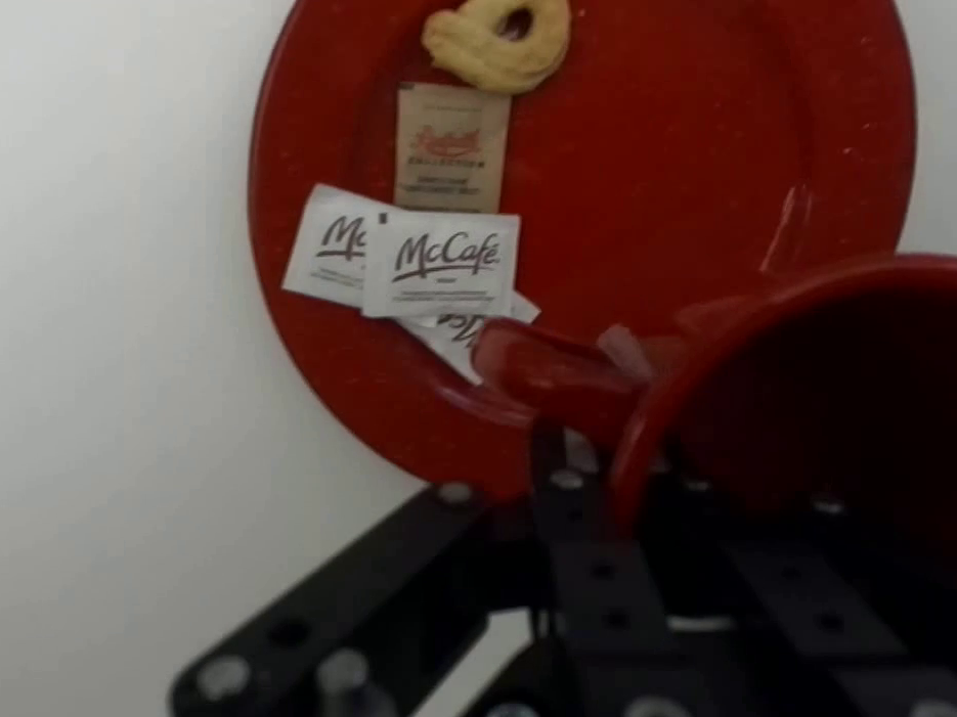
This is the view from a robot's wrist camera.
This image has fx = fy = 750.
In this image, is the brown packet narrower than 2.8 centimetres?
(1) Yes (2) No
(2) No
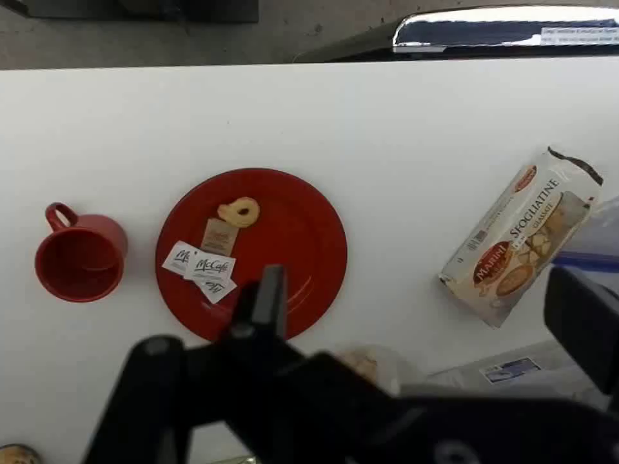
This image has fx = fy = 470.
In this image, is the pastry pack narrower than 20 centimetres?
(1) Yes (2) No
(1) Yes
